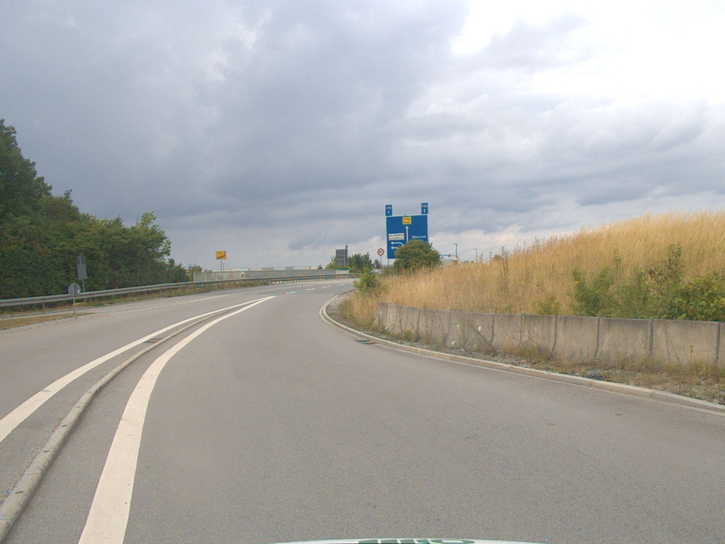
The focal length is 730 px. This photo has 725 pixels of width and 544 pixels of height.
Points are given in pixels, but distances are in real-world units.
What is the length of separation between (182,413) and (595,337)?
6729 mm

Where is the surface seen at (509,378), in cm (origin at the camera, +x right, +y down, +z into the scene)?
(218, 150, 1081)

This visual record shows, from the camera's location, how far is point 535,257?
68.5 ft

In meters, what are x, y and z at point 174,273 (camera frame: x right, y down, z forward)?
(-15.35, 0.09, 60.05)

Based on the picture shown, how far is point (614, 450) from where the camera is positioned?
6149 mm

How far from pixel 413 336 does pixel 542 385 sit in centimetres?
811

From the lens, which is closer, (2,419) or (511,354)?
(2,419)

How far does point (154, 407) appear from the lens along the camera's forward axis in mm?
8827

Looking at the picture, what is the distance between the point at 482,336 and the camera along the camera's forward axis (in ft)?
47.9

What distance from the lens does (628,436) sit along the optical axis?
22.3 feet

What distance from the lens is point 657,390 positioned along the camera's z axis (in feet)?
29.4

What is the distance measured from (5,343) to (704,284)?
57.4 ft

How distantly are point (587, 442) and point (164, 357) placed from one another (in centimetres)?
1057

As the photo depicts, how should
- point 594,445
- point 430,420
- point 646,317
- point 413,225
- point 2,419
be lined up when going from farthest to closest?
point 413,225 → point 646,317 → point 2,419 → point 430,420 → point 594,445

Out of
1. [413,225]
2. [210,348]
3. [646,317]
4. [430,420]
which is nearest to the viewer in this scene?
[430,420]

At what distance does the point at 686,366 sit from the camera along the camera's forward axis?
10.1 m

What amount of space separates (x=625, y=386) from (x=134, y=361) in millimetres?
9319

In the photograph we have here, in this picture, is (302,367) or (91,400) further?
(302,367)

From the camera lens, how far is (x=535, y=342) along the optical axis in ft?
42.3

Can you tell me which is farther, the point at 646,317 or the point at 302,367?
the point at 302,367

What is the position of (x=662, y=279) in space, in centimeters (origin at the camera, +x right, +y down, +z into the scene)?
(549, 14, 1328)

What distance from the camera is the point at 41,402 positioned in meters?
9.51

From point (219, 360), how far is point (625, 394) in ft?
27.0
